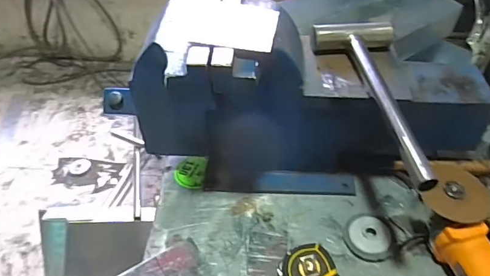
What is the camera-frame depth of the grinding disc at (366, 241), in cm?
62.2
